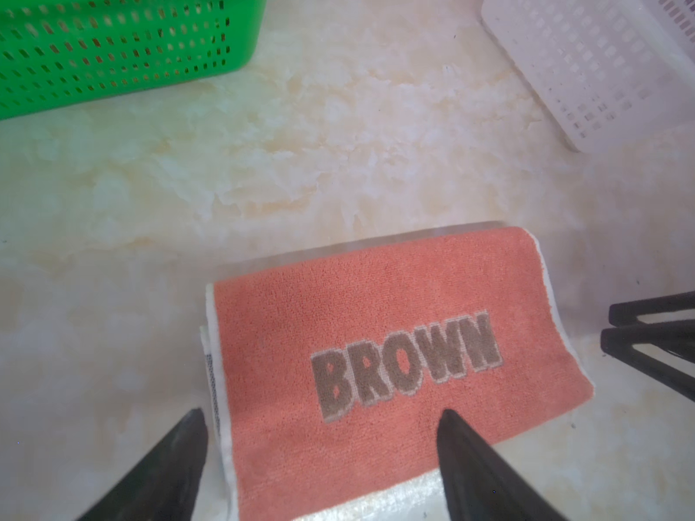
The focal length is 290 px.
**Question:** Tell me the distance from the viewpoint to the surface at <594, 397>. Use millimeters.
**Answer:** The camera is 264 mm from the surface at <594, 397>.

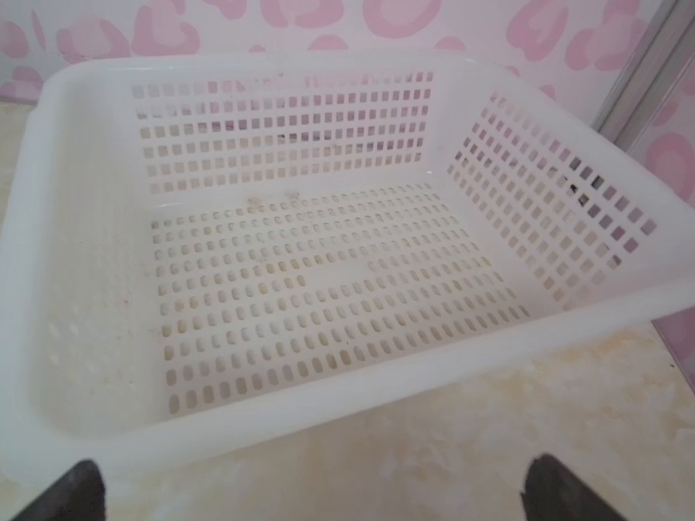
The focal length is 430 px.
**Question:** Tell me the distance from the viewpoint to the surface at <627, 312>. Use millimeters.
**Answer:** The camera is 194 mm from the surface at <627, 312>.

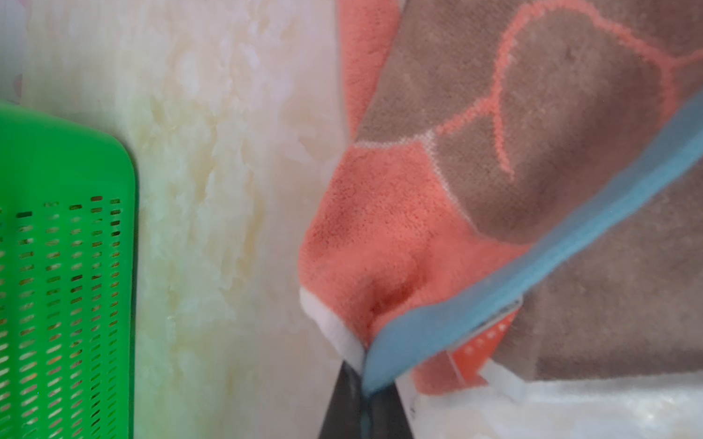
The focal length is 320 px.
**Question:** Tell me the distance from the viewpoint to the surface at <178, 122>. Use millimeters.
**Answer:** The camera is 211 mm from the surface at <178, 122>.

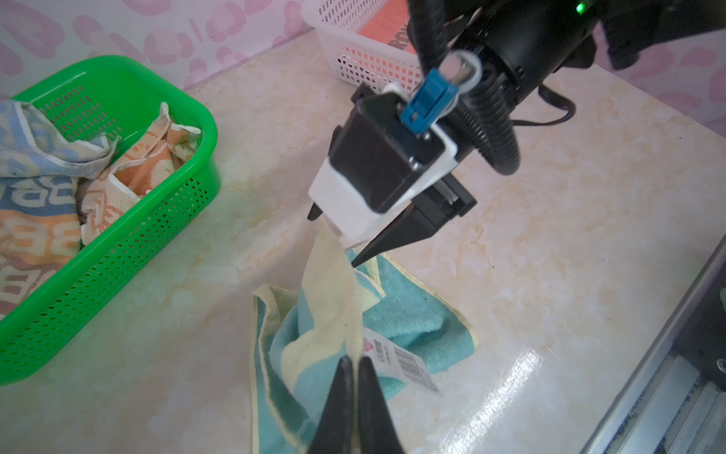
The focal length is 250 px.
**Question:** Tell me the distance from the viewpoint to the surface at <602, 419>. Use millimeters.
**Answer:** The camera is 256 mm from the surface at <602, 419>.

